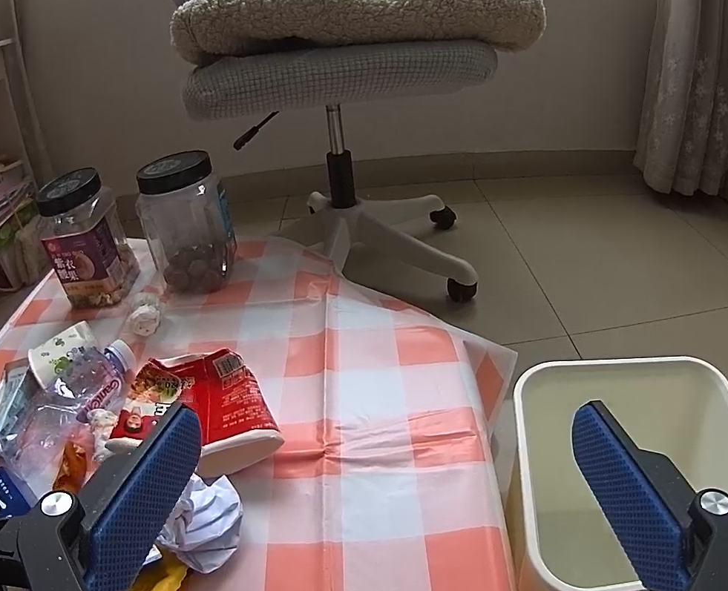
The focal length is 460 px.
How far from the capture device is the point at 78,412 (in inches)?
14.06

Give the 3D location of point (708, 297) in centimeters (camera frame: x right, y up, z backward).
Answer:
(78.7, -1.1, -83.5)

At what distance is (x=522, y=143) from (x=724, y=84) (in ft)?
2.347

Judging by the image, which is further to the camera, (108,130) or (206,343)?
(108,130)

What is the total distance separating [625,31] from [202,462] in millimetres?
1580

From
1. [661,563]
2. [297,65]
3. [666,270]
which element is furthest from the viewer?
[666,270]

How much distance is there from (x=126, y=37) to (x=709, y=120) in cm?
175.6

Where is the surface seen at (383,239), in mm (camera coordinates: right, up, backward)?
(38, 112, -916)

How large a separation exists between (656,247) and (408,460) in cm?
102.5

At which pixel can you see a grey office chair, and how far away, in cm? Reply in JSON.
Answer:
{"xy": [338, 71], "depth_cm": 53.5}

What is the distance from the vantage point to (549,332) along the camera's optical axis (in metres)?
0.815

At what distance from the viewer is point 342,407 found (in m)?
0.386

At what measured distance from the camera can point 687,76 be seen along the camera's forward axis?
0.938 m

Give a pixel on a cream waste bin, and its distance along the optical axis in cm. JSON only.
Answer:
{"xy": [634, 390], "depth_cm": 39.0}

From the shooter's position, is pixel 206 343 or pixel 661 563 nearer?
pixel 661 563

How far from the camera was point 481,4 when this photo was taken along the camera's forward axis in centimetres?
53.7

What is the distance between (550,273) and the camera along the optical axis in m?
0.967

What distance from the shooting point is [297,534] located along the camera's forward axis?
0.964 ft

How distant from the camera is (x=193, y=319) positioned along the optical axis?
19.92 inches
